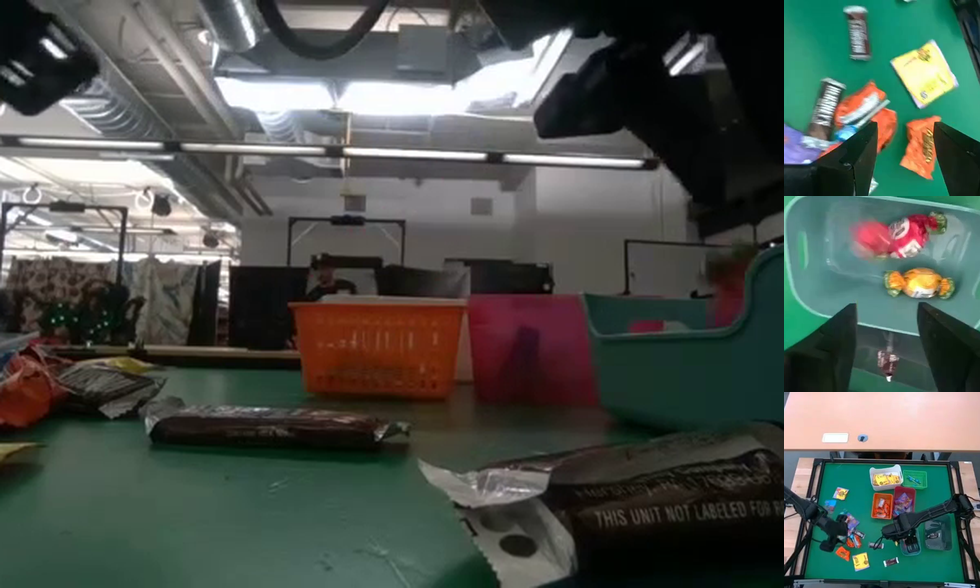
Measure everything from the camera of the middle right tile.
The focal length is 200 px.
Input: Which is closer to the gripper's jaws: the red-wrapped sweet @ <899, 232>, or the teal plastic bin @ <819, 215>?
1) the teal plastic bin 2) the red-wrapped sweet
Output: 2
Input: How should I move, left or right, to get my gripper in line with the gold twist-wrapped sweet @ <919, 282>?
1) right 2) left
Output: 1
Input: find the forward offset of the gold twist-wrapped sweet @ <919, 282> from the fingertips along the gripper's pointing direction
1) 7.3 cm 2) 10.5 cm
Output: 1
